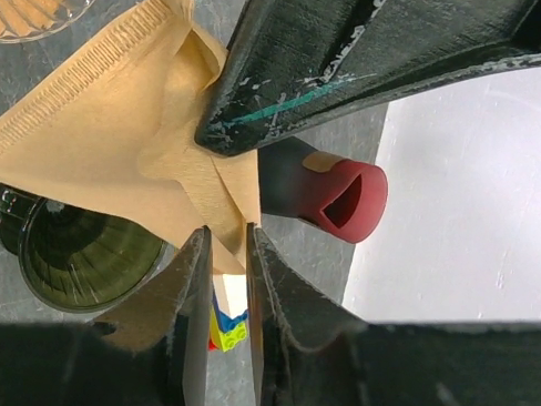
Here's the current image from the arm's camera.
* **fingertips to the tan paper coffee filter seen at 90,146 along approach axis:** 1.7 centimetres
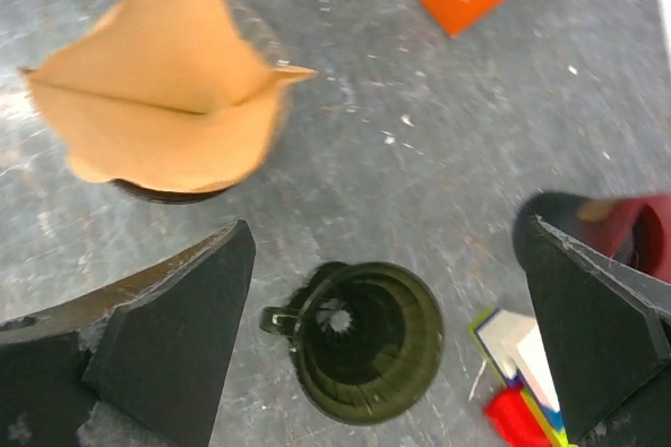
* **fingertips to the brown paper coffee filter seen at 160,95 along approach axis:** 8.8 centimetres
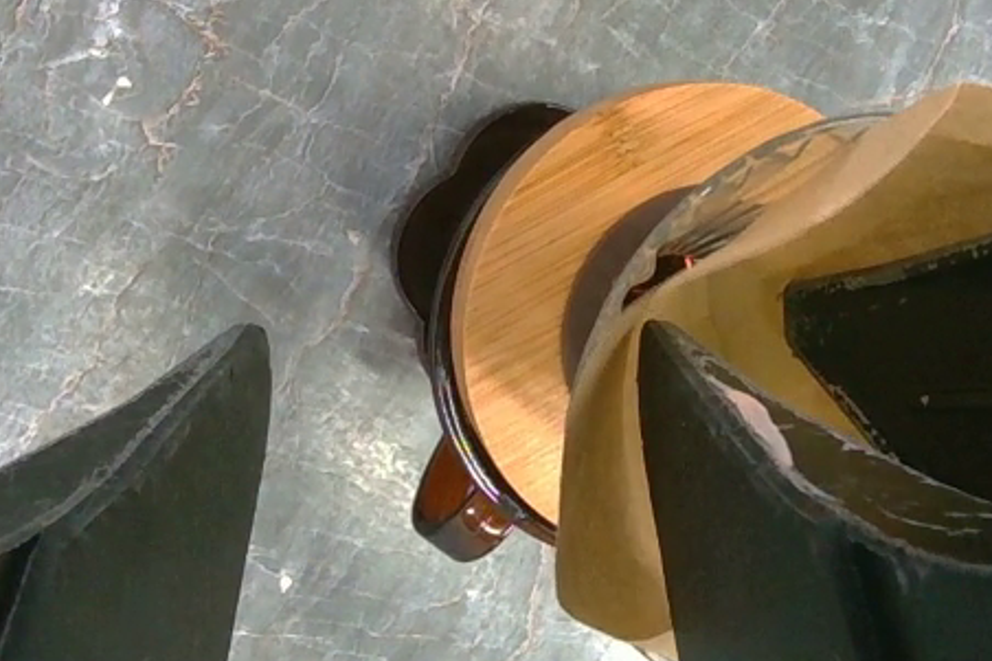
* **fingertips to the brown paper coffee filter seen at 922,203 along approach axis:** 1.7 centimetres
